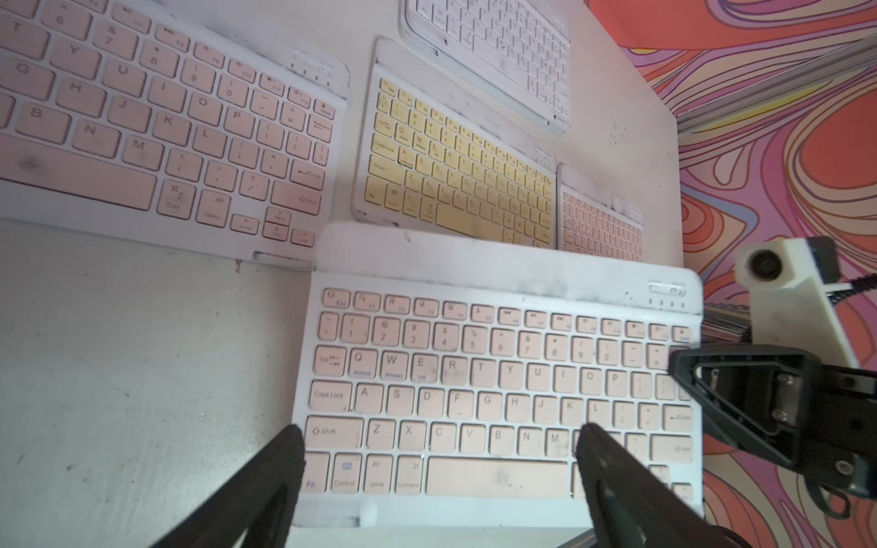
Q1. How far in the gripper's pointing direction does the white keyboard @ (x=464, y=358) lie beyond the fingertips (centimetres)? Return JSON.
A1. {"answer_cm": 7.1}

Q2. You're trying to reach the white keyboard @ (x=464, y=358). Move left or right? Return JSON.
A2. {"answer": "right"}

